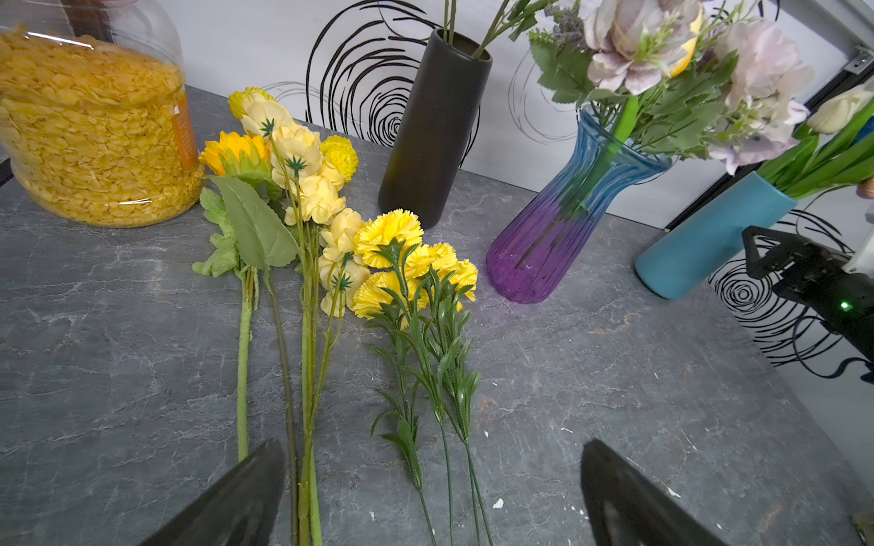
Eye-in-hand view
required vertical TCP shift to the narrow orange label strip at pixel column 181, row 136, wrist frame (metres) ... 0.068 up
the jar at pixel column 94, row 133 along-axis offset from the jaw tips (metres) ... 0.196
forward distance from the fingertips along the gripper's axis to the narrow orange label strip at pixel column 181, row 136 (metres) ... 0.251
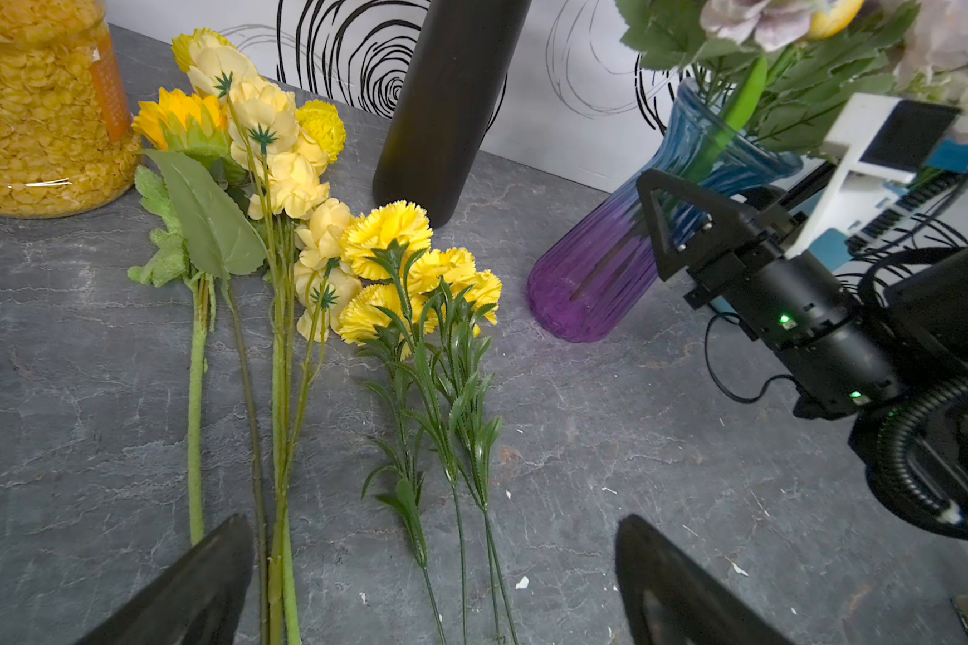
the vase at pixel column 594, row 279 along-axis offset from the jaw tips (metres) ... 0.267
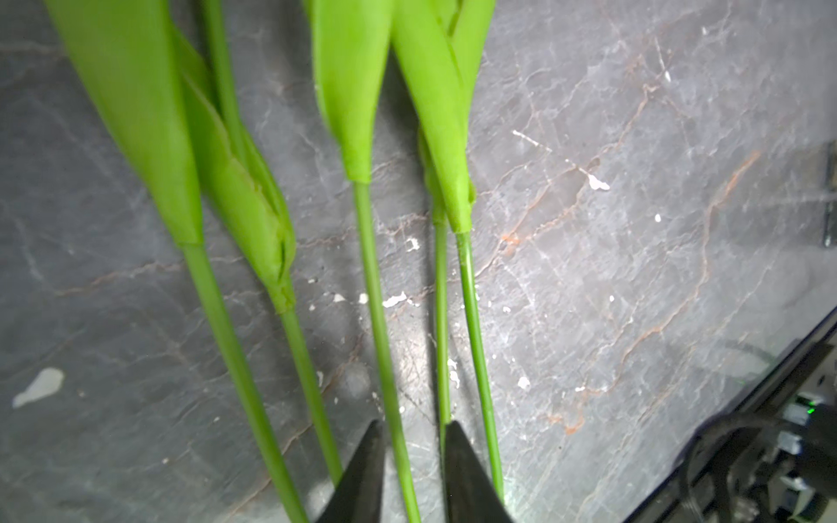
the tulip stems at pixel column 375, row 294 along-axis offset from the jaw tips (metres) ... 0.028
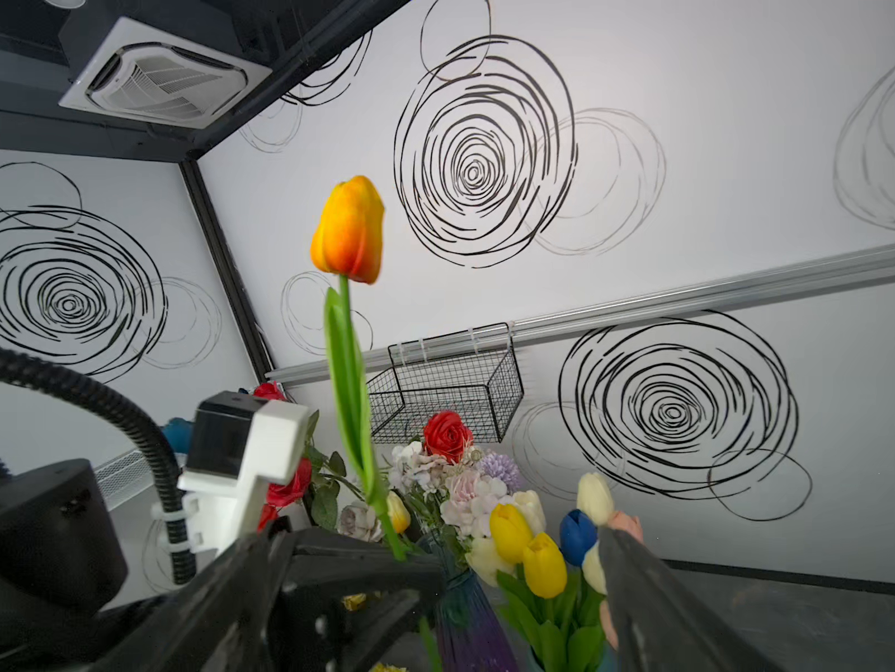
the yellow-orange tulip at pixel column 348, row 229 along-axis offset from the jaw tips (metres) ... 0.099
